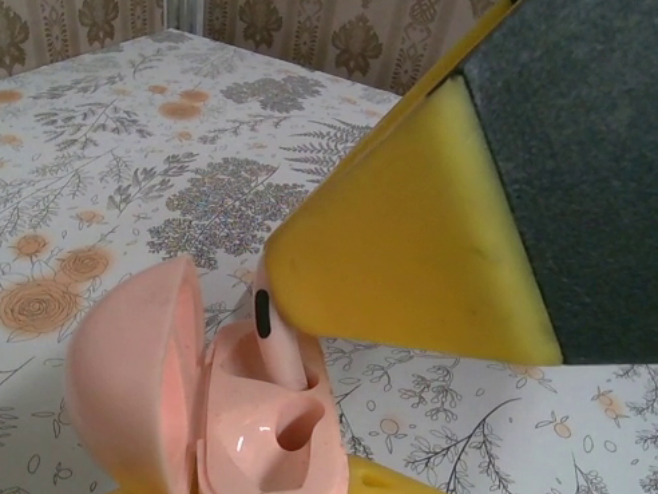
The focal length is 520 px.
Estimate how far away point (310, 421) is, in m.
0.08
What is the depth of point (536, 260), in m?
0.06
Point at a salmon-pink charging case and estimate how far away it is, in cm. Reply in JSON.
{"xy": [166, 411], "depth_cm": 6.2}
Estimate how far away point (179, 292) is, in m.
0.08
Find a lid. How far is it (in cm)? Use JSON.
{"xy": [137, 347], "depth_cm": 6.5}
